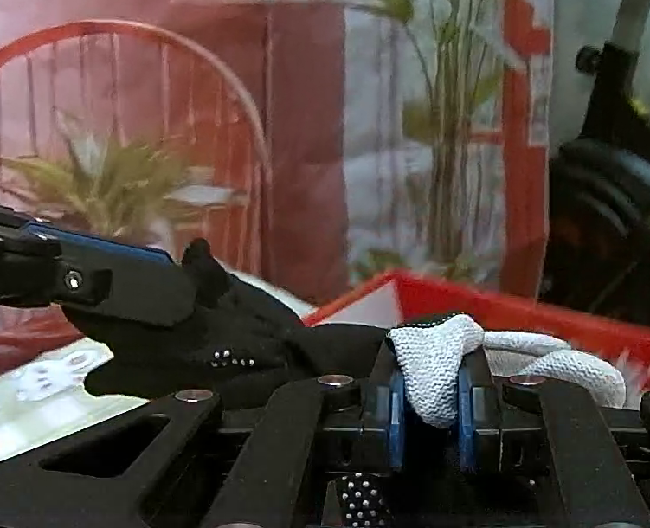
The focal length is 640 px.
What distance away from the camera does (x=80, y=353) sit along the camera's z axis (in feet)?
1.976

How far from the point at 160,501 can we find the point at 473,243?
0.957 metres

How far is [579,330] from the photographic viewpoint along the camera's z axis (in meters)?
0.368

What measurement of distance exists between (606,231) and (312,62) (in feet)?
2.026

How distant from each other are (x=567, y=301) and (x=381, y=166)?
0.520m

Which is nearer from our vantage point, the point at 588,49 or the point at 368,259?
the point at 368,259

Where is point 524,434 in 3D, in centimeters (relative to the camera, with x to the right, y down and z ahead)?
(3.1, 2.8, 9.7)

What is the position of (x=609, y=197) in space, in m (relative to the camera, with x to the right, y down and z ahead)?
(0.485, -0.109, 1.029)

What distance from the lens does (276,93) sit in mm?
748

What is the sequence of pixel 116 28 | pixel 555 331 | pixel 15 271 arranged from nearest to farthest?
pixel 15 271 < pixel 555 331 < pixel 116 28

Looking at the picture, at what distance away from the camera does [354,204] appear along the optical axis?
861 millimetres

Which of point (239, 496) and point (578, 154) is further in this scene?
point (578, 154)

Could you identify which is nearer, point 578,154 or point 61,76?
point 61,76

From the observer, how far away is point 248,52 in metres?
0.710

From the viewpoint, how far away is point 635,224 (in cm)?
99.4

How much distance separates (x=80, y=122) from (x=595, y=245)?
2.870 feet

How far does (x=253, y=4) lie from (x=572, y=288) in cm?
78.7

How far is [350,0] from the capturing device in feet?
2.482

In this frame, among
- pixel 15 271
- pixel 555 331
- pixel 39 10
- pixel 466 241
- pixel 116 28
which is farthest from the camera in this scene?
pixel 466 241

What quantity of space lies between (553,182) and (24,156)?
89.5cm

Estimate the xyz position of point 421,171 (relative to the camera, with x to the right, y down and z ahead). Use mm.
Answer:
(136, -130, 903)

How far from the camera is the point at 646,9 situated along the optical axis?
90.9cm

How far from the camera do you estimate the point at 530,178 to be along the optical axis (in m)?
1.014
